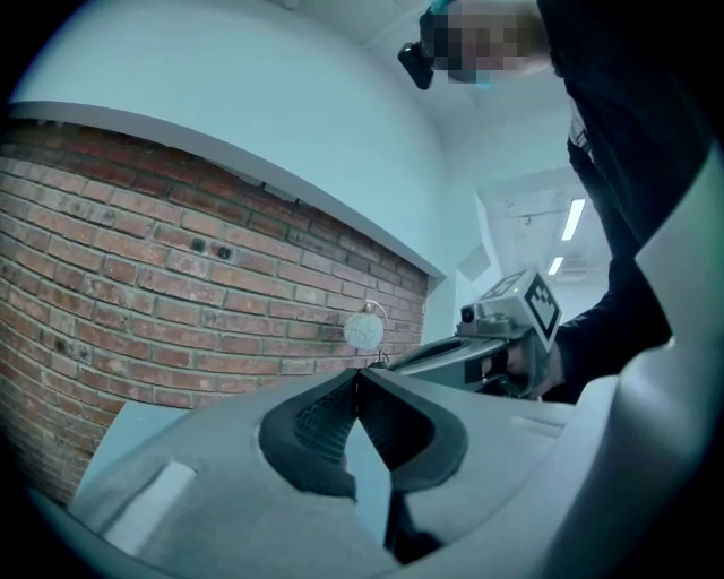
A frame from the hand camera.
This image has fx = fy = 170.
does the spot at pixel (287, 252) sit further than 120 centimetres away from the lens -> No.
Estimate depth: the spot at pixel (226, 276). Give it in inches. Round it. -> About 16 inches from the camera.
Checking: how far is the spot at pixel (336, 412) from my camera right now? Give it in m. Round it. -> Approximately 0.08 metres.
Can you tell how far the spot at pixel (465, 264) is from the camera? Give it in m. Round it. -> I'd say 1.01 metres.
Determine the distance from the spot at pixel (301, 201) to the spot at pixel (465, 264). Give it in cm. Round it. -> Just about 102 centimetres.
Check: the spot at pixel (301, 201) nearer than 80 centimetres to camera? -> Yes.
